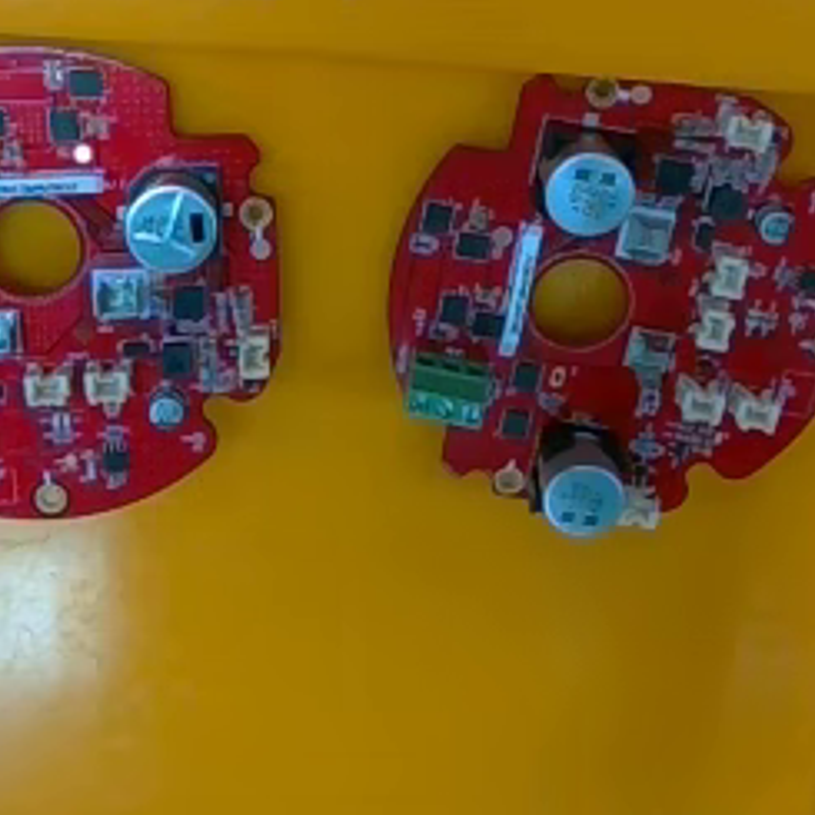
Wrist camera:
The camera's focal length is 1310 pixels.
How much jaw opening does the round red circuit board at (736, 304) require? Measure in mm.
90 millimetres
